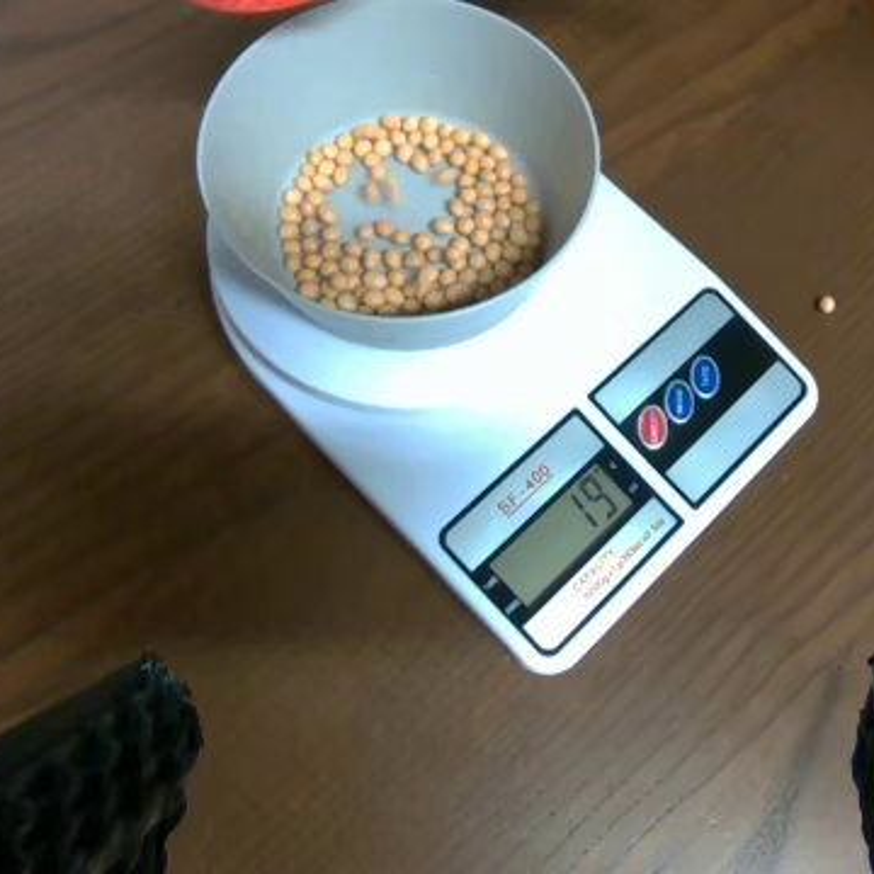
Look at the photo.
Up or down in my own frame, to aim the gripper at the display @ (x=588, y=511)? down
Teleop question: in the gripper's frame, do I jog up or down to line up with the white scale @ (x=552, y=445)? down
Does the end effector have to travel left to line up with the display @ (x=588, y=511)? Nope.
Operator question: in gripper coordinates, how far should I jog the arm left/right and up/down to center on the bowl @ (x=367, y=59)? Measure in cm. 5.6 left; 7.0 up
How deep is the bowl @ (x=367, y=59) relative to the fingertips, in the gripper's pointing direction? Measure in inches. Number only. 8.9
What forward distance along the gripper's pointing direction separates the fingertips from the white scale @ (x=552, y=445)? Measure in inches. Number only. 6.9
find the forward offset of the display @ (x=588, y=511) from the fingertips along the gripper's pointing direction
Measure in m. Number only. 0.162
